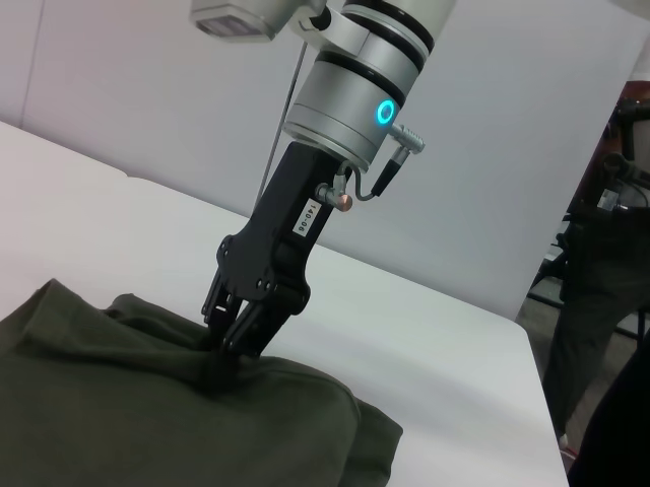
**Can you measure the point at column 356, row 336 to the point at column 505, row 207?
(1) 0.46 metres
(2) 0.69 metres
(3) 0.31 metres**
3

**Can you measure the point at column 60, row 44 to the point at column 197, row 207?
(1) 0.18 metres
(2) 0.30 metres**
2

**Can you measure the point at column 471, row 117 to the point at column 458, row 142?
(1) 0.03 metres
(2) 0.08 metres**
1

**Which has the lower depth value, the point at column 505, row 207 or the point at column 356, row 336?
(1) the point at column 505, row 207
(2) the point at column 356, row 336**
2

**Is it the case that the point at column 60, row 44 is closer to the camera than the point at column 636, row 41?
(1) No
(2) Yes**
1

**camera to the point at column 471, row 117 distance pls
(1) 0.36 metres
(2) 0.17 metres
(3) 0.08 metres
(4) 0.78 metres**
4

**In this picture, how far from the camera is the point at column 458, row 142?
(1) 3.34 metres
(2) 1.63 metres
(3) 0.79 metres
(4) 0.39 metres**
3

